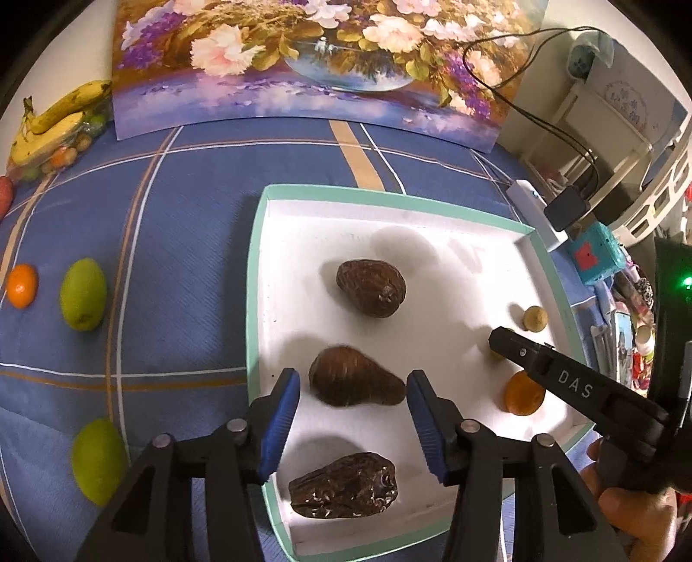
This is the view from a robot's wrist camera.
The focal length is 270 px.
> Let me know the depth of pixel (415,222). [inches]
8.7
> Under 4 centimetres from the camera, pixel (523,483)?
no
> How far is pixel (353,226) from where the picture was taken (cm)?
20.4
